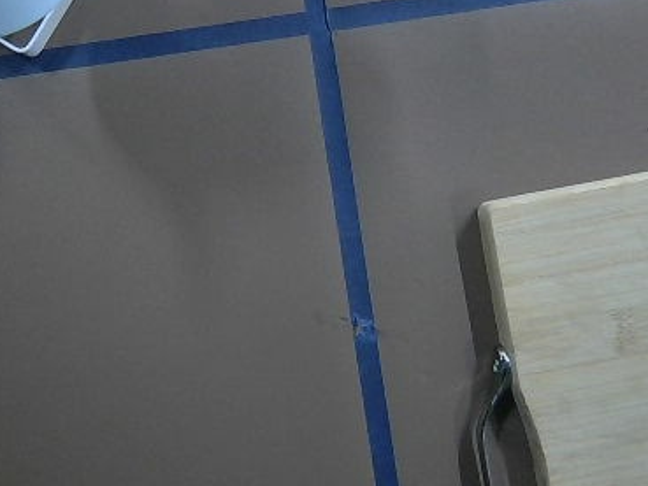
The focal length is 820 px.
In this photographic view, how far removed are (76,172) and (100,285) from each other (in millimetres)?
50

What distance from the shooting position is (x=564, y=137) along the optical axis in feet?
1.174

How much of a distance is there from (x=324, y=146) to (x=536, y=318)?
0.115 meters

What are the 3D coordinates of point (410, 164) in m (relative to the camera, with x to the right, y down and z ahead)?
(0.037, -0.034, 0.355)

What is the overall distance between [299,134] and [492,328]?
120 mm

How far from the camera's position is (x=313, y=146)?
35.2 cm

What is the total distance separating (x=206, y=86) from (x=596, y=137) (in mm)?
171

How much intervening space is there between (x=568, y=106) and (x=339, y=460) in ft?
0.602

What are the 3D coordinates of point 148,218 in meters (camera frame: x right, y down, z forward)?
(-0.076, -0.011, 0.350)

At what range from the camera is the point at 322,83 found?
351mm

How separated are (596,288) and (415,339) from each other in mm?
79

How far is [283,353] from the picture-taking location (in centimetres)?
35.7

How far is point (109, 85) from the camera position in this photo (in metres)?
0.346

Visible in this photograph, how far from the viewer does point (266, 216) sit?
0.353m

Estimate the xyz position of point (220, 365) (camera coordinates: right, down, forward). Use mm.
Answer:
(-45, 53, 356)

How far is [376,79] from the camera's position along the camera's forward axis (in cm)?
35.2

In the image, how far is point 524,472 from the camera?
367mm

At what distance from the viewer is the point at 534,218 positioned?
0.346 m
